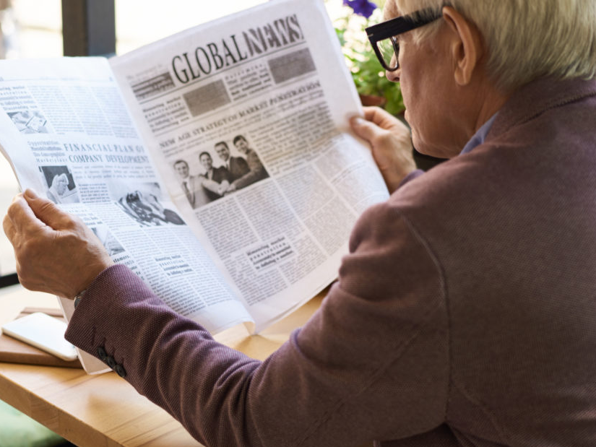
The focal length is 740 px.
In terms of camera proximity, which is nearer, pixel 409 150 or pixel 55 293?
pixel 55 293

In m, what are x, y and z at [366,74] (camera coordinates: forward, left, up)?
(1.37, -0.13, 0.27)

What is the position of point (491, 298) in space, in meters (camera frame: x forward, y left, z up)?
(0.57, -0.15, -0.06)

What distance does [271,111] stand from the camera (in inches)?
40.1

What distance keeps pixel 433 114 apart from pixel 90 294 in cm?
39

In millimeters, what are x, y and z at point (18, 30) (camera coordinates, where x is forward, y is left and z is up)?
(8954, 3387, 2337)

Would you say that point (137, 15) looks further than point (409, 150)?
Yes

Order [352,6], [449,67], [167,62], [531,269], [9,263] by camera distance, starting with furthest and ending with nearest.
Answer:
[9,263] → [352,6] → [167,62] → [449,67] → [531,269]

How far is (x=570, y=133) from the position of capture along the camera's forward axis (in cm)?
64

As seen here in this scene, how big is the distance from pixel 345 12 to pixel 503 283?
3.22 feet

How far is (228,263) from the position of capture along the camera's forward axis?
0.93 meters

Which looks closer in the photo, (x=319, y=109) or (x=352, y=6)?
(x=319, y=109)

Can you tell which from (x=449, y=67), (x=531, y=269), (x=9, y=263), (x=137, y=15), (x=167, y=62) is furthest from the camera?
(x=137, y=15)

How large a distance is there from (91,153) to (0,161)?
4.61m

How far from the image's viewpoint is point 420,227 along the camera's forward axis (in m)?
0.57

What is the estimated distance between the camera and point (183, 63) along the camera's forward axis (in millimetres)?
984

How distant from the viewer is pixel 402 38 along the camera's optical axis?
741mm

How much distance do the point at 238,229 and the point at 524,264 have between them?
448mm

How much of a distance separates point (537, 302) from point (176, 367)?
1.06 feet

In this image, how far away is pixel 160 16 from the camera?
356 inches

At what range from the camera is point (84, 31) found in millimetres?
1392

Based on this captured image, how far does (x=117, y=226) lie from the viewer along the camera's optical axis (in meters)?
0.84

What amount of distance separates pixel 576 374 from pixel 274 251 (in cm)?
44
